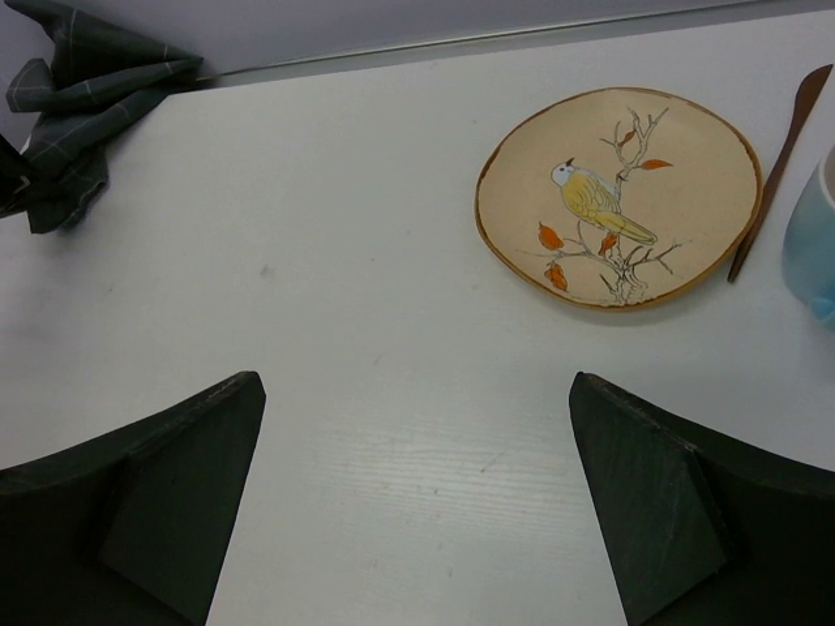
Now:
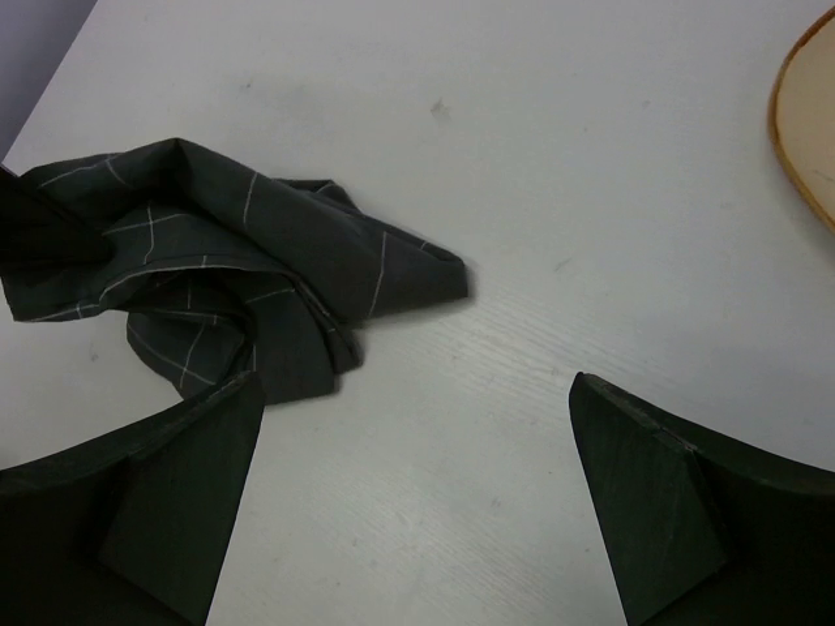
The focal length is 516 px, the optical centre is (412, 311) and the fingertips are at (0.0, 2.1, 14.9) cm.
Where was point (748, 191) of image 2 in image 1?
[485, 272]
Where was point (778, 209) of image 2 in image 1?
[506, 279]
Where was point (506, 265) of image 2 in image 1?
[338, 372]
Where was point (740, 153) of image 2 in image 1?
[473, 248]
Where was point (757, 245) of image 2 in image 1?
[501, 307]
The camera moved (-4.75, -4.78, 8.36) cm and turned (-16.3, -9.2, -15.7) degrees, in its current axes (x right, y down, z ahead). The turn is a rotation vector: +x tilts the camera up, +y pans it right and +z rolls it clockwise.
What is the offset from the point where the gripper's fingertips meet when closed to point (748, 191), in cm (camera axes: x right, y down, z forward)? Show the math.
Same point in image 1: (485, 272)
Lens distortion: small
With the camera's turn undone = (485, 272) rotated by (16.3, 9.2, 15.7) degrees = (609, 150)
Disparity in x = 609 − 748 = -139 px
Pixels from centre = 609 − 412 = 197 px
Depth = (focal length × move right − pixels from centre × move ahead) / disparity = (516 × (-4.75) − 197 × 8.36) / (-139) = (-2451 − 1646.92) / (-139) = -4097.92 / (-139) = 29.5 cm
Right of the camera ≈ 19.5 cm
Down from the camera ≈ -7.0 cm
Offset = (right, down, depth) − fingertips = (19.5, -7.0, 29.5) − (0.0, 2.1, 14.9) = (19.5, -9.1, 14.6) cm
Would closing now pinch that exact spot? no
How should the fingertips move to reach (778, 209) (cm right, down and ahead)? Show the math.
Same point in image 1: (506, 279)
Lens distortion: small
With the camera's turn undone = (506, 279) rotated by (16.3, 9.2, 15.7) degrees = (629, 164)
Disparity in x = 629 − 778 = -149 px
Pixels from centre = 629 − 412 = 217 px
Depth = (focal length × move right − pixels from centre × move ahead) / disparity = (516 × (-4.75) − 217 × 8.36) / (-149) = (-2451 − 1814.12) / (-149) = -4265.12 / (-149) = 28.6 cm
Right of the camera ≈ 20.6 cm
Down from the camera ≈ -5.7 cm
Offset = (right, down, depth) − fingertips = (20.6, -5.7, 28.6) − (0.0, 2.1, 14.9) = (20.6, -7.8, 13.7) cm
Would closing now pinch that exact spot? no
